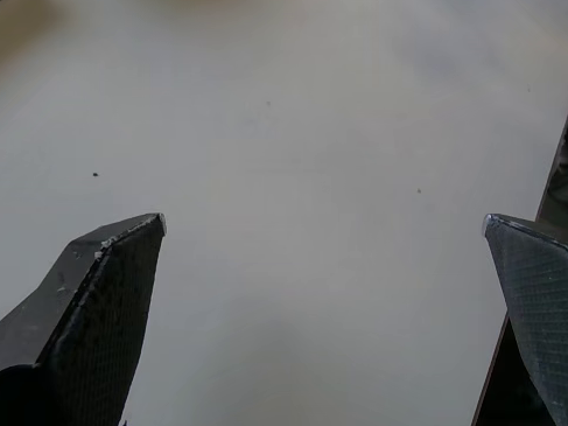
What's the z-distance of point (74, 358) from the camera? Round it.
approximately 6 centimetres
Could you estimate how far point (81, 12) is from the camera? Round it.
approximately 15 centimetres
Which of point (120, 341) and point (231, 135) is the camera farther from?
point (231, 135)
